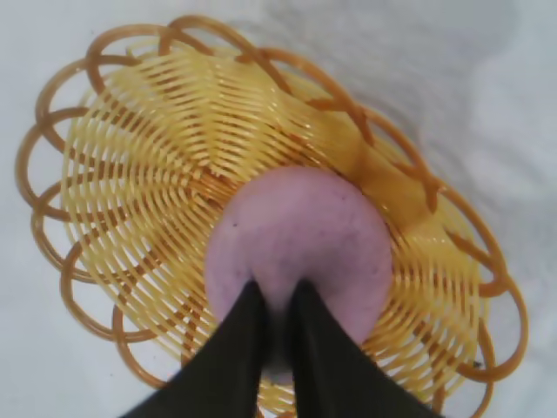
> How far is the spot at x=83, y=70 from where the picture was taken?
18.0 centimetres
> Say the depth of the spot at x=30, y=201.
20.2 centimetres
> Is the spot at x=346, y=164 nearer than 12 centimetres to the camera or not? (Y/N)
N
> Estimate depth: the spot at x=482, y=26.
14.6 centimetres
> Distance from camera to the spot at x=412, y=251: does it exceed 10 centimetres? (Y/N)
Y
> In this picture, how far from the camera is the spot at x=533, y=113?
14.9 centimetres
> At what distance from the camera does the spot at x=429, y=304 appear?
14.9 centimetres
